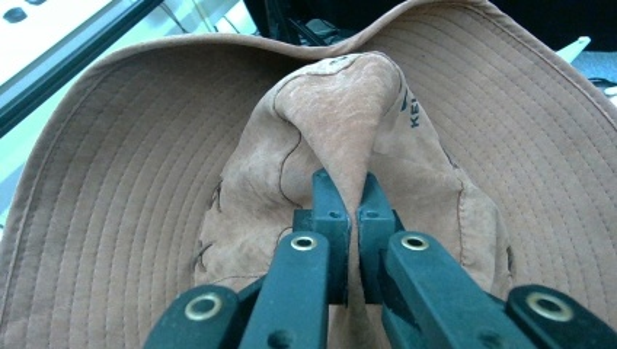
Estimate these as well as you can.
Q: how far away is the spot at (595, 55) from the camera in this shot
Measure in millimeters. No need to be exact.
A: ~1181 mm
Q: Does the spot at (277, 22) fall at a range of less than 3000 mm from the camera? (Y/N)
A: Y
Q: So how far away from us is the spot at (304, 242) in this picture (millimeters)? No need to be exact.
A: ~75 mm
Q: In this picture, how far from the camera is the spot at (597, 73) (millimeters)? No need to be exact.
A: ~1147 mm
